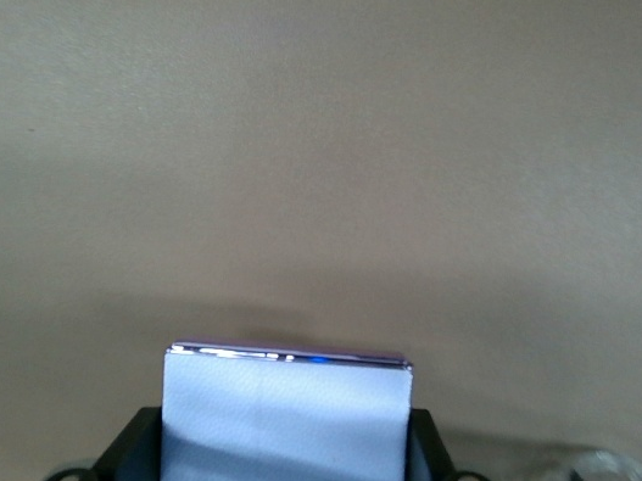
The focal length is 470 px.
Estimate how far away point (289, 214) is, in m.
0.203
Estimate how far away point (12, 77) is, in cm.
19.3
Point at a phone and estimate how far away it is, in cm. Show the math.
Location: (285, 436)
Endpoints: (162, 442), (404, 452)
Apparent size = √((404 - 162)² + (452 - 442)²) = 242 px
Physical size ≈ 7.3 cm
Depth = focal length · physical size / apparent size = 470 · 7.3 / 242 = 14.2 cm
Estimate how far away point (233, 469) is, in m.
0.141
